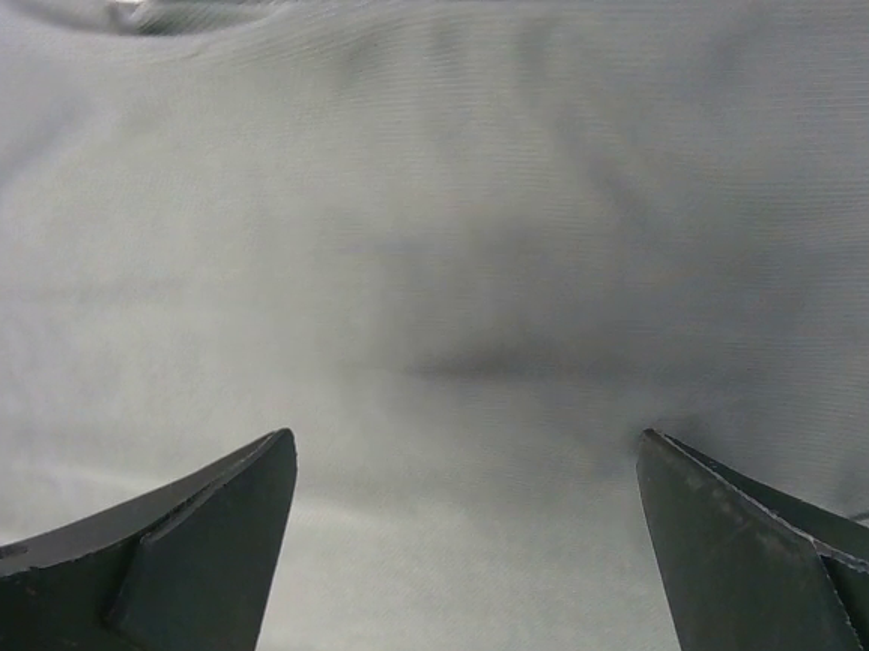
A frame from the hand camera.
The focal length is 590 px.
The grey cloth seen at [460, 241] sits 0.050m from the gripper's fingertips.
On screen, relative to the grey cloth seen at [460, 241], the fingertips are lower.
